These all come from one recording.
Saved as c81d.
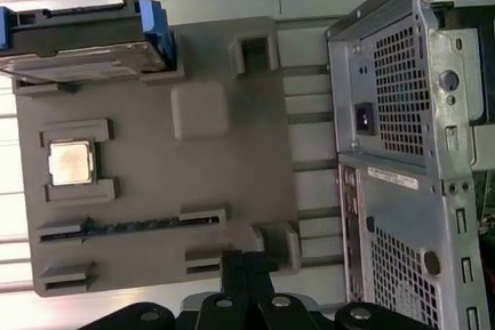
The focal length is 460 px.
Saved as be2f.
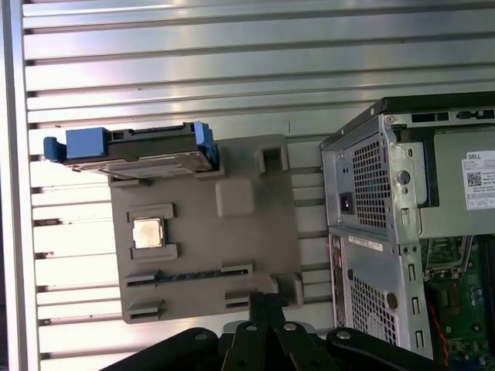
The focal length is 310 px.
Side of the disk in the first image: left.
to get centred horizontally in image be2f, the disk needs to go right.
